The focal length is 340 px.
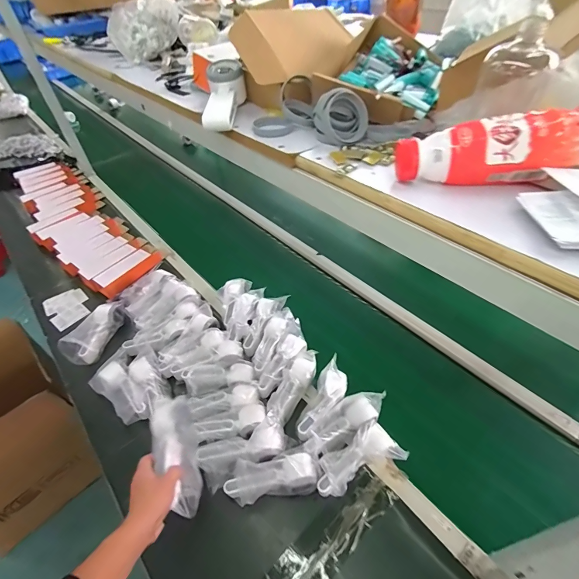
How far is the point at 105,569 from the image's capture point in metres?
0.43

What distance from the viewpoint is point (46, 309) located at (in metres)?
1.02

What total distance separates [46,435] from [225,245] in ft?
4.37

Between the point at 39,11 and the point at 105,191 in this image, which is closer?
the point at 39,11

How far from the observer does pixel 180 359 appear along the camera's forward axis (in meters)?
0.81

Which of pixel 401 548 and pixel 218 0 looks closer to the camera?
pixel 401 548

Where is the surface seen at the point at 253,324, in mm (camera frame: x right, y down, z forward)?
(-90, 89, 866)

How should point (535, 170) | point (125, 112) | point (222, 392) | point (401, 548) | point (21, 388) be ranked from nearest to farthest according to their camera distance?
point (535, 170)
point (401, 548)
point (222, 392)
point (21, 388)
point (125, 112)

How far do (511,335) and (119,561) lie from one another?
1063 mm

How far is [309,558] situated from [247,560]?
0.11 m

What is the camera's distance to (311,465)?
2.079ft

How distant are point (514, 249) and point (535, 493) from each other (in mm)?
397

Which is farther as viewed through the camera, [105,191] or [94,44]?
[105,191]

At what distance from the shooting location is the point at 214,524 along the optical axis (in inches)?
25.18

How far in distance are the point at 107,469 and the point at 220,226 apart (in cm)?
154.3

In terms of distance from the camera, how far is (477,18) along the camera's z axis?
681 millimetres

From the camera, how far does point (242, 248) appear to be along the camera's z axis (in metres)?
2.14

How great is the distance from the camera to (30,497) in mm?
1197

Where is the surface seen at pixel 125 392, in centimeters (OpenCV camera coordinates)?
(-37.2, 23.5, 77.6)

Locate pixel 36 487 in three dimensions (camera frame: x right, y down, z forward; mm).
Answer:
(-878, 684, 1181)

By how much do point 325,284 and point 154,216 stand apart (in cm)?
137.7

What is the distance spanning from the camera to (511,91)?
14.89 inches

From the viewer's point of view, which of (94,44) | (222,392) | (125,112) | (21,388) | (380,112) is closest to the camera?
(380,112)
